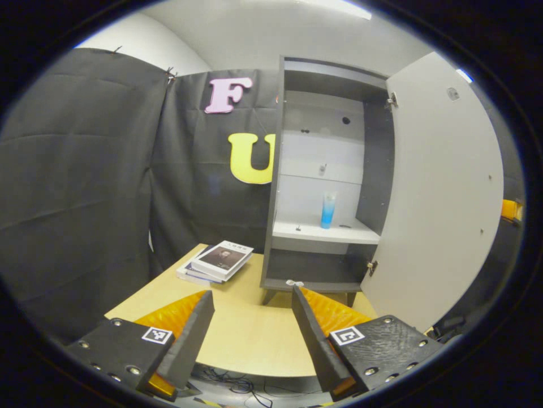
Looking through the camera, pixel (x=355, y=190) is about 30.3 in away.
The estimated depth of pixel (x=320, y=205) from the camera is 31.2 in.
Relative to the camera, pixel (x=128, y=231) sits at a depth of 32.2 in.
